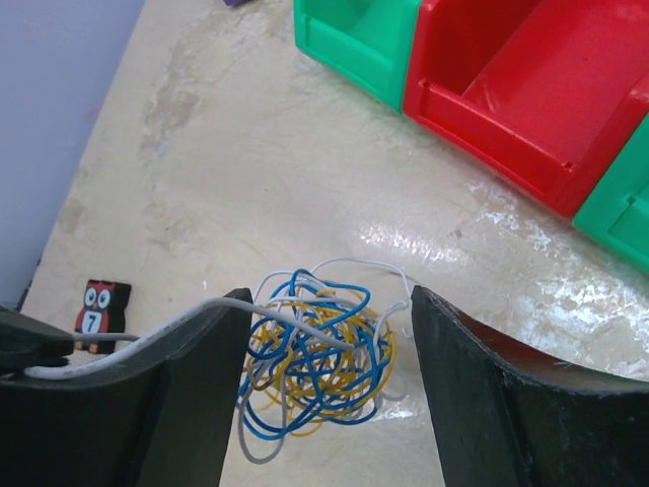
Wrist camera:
Quick one: depth of pixel x=203, y=425? Roughly is fine.
Answer: Roughly 10 cm from the viewpoint.
How far off is pixel x=298, y=468 from whoever took this picture? Roughly is fine.
Answer: Somewhere near 27 cm.
Tell me whether pixel x=236, y=283 is closer to the camera than pixel x=294, y=463.
Answer: nope
how far away is pixel x=135, y=41 from pixel x=294, y=463
Roughly is fine.
Answer: 53 cm
What's the camera's distance to pixel x=135, y=41? Roughly is fine.
Answer: 50 cm.
Let me know the depth of pixel x=283, y=212. Roughly is fine.
Answer: I'd estimate 32 cm.
how about pixel x=102, y=183, is it farther than 110 cm from the camera
Answer: nope
